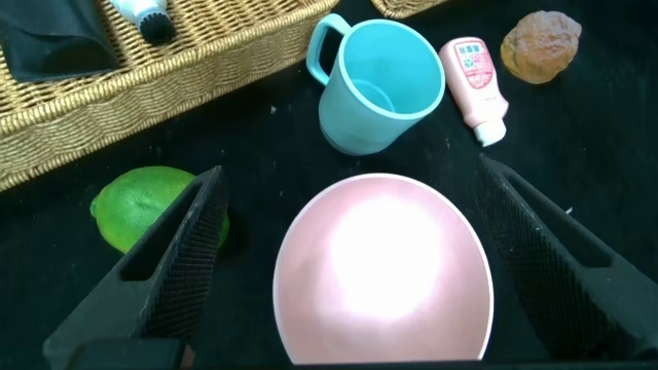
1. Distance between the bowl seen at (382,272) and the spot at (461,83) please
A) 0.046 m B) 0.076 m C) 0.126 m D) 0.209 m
D) 0.209 m
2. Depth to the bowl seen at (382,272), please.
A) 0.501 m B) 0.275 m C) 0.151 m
B) 0.275 m
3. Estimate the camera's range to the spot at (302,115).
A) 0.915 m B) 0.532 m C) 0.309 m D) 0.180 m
C) 0.309 m
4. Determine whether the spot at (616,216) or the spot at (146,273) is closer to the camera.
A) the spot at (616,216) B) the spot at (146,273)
B) the spot at (146,273)
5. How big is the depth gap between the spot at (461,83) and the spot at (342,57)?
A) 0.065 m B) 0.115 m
B) 0.115 m
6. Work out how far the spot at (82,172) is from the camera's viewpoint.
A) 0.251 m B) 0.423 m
A) 0.251 m
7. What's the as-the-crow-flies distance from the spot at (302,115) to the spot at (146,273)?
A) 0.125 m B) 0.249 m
B) 0.249 m
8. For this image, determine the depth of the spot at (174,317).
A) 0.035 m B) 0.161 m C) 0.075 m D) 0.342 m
C) 0.075 m
